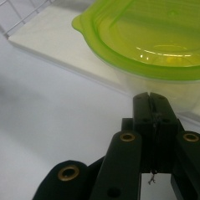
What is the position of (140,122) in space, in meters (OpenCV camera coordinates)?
(0.017, 0.010, 0.076)

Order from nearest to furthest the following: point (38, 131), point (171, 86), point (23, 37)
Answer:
point (171, 86) → point (38, 131) → point (23, 37)

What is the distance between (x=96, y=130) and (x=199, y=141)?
0.099m

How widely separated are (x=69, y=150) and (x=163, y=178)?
0.076 m

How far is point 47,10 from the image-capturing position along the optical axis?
25.7 cm

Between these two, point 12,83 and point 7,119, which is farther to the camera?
point 12,83

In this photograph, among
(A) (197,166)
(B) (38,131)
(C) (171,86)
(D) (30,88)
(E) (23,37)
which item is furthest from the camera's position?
(E) (23,37)

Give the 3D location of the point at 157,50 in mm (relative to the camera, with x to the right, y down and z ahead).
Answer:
(54, -46, 163)

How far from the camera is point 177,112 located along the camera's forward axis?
0.135 m

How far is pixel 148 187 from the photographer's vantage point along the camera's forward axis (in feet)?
0.393

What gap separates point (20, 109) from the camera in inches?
7.48

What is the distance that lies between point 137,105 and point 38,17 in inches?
8.65

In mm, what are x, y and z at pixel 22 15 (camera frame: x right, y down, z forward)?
(-114, -128, 296)

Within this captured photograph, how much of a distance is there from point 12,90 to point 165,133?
0.597 feet

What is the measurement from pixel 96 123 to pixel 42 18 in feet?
0.559

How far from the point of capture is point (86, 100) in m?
0.176

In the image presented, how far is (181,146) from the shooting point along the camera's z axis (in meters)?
0.063

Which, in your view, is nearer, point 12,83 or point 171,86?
point 171,86

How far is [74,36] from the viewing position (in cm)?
21.1

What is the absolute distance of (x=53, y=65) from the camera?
0.214 metres

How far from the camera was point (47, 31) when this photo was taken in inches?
9.02

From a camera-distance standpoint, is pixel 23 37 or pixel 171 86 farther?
pixel 23 37

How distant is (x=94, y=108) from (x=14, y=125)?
7.5 centimetres
